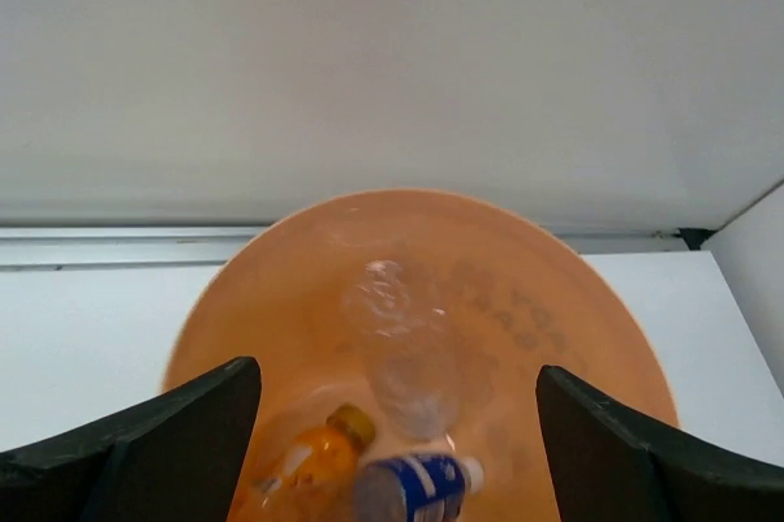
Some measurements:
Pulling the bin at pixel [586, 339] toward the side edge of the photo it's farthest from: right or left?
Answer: Left
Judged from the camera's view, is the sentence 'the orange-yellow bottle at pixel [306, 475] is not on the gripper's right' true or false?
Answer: True
